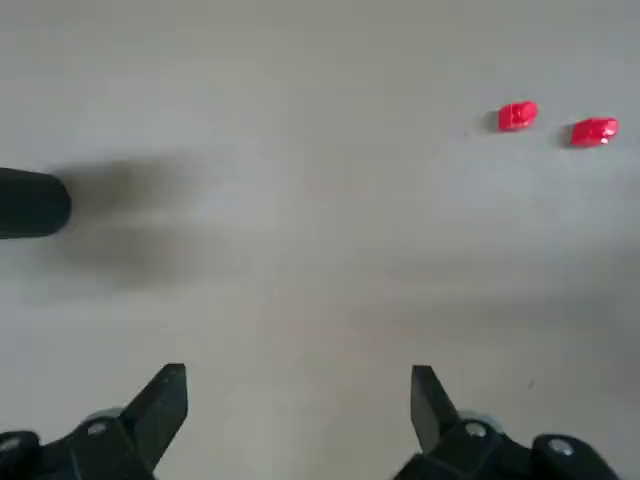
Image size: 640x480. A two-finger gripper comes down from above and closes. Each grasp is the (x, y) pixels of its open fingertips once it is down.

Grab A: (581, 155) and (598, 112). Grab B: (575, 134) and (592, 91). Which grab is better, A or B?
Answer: A

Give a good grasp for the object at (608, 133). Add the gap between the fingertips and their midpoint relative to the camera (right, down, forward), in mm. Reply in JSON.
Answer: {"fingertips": [[588, 154], [593, 112]], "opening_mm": 59, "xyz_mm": [392, -163, 560]}

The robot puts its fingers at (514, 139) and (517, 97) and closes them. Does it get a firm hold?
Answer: Yes

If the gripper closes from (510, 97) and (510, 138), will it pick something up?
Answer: Yes

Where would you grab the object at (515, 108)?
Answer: [[485, 121], [542, 117]]

